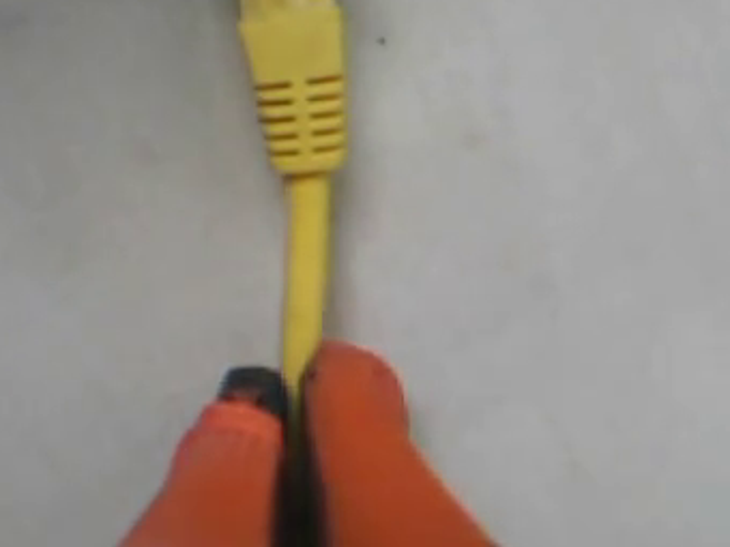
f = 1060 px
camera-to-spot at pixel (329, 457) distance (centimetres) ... 9.6
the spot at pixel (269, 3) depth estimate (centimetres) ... 11.2
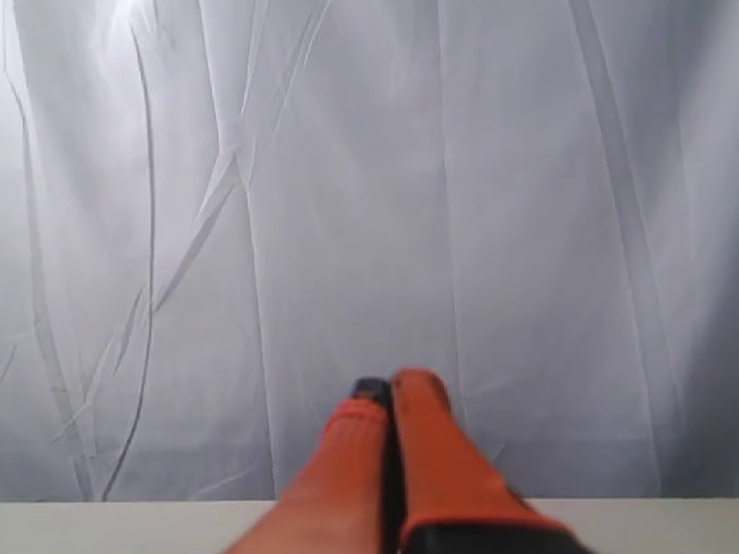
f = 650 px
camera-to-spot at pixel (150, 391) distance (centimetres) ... 89.2
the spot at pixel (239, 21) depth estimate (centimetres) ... 77.5
